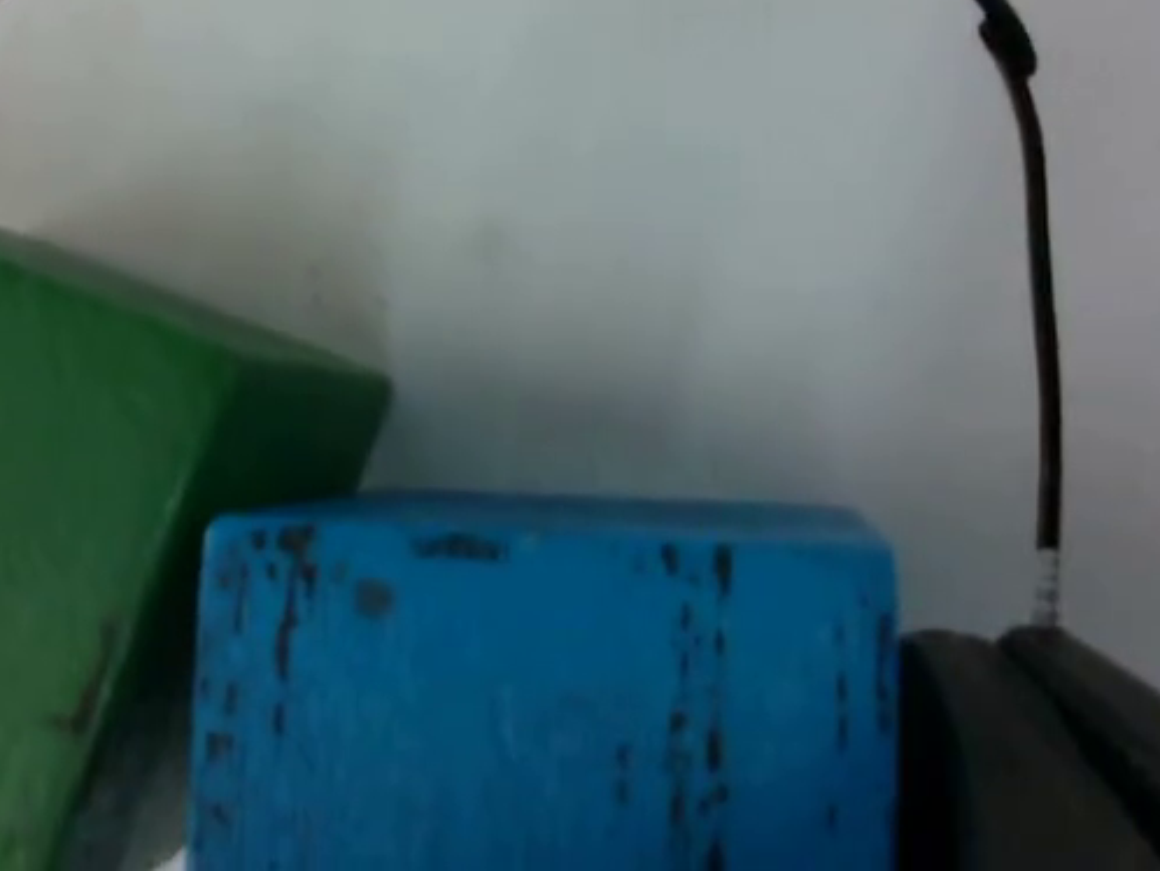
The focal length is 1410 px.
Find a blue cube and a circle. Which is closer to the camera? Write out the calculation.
Blue cube: pixel (548, 685), depth: about 10.1 cm
Circle: pixel (1037, 336), depth: about 14.6 cm
Compare the depths: 10.1 < 14.6
Closer to the camera: blue cube
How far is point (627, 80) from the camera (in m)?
0.158
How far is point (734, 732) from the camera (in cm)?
9.8
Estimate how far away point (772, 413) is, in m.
0.151
